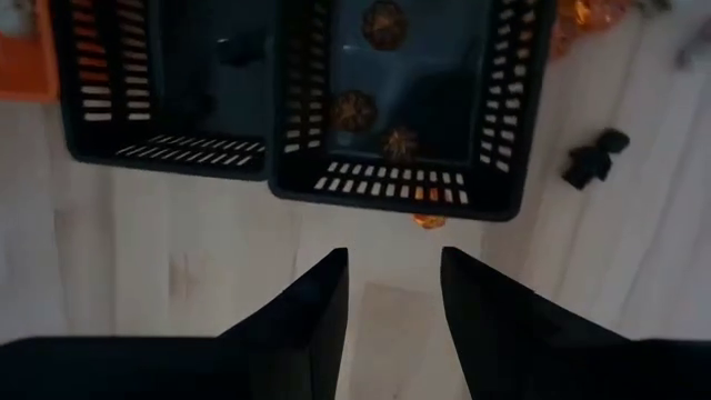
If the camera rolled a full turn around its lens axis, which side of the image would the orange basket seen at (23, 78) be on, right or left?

Left.

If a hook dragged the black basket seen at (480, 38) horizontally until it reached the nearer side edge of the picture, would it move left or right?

Right.

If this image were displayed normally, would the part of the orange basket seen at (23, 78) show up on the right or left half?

Left.

